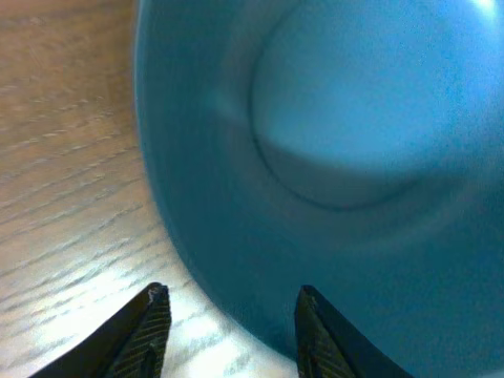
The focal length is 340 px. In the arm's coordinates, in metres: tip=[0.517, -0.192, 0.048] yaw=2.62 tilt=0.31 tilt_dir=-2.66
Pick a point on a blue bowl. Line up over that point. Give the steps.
Blue bowl: at (353, 121)
Spot straight below the gripper: (206, 244)
Error right in the image: about 0.064 m
Error up in the image: about 0.054 m
Image right, in the arm's axes = (cos(yaw), sin(yaw)) = (cos(2.62), sin(2.62)) = (-0.867, 0.498)
Image up, in the arm's axes = (-sin(yaw), cos(yaw)) = (-0.498, -0.867)
Move = error right * image right + error up * image up = 0.064 * (-0.867, 0.498) + 0.054 * (-0.498, -0.867) = (-0.082, -0.015) m
New position = tip + move = (0.517, -0.192) + (-0.082, -0.015) = (0.435, -0.207) m
Distance to move = sqrt((-0.082)^2 + (-0.015)^2) = 0.083 m
Lined up before the move (within 0.02 m)? 0.083 >= 0.02, so no
